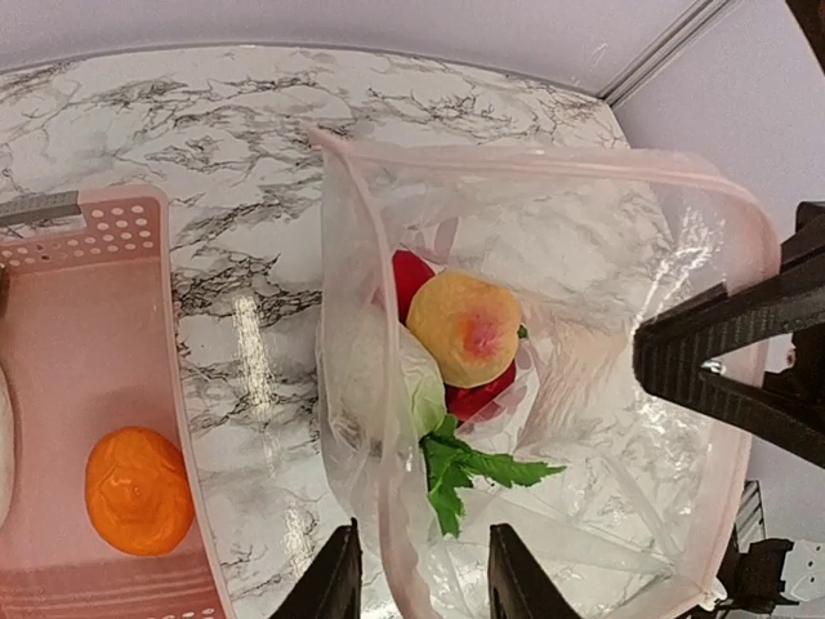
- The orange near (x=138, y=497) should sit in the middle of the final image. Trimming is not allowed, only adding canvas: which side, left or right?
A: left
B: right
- A: left
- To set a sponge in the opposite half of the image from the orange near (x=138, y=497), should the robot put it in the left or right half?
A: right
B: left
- A: right
